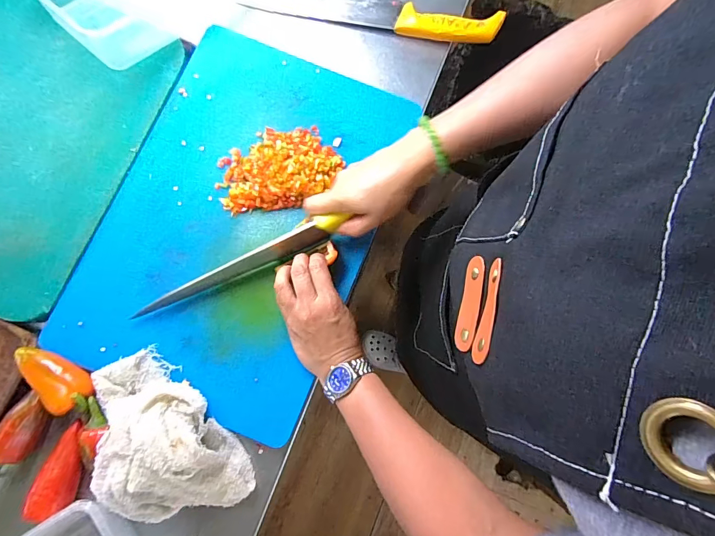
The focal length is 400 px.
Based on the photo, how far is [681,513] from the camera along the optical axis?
0.130m

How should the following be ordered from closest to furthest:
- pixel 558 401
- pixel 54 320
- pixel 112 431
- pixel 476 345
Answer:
pixel 558 401, pixel 476 345, pixel 112 431, pixel 54 320

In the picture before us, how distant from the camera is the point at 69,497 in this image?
15.75 inches

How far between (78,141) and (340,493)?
114.7 centimetres

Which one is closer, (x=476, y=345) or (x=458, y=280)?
(x=476, y=345)

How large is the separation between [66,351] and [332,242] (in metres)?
0.316

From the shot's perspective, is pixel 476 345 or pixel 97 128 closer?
pixel 476 345

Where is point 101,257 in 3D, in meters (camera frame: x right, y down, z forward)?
(-0.299, -0.012, 0.466)

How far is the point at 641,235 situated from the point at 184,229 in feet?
1.479

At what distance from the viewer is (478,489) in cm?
31.6

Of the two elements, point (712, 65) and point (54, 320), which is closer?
point (712, 65)

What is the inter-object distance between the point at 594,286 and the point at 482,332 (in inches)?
3.38

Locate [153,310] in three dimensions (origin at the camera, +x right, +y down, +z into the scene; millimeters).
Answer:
(-232, 49, 453)

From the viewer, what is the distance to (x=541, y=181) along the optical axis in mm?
223

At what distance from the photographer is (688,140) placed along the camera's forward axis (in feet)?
0.496

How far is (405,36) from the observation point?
1.782ft

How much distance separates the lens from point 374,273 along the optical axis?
1.327 meters

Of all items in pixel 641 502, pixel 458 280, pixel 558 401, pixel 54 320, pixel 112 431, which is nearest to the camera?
pixel 641 502

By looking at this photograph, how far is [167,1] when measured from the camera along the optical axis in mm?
543

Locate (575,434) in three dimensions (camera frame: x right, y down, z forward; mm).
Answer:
(89, 68, 162)

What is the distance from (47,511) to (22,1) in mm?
589

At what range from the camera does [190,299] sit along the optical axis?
0.460 m

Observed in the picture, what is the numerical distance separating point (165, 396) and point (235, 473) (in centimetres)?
11.1
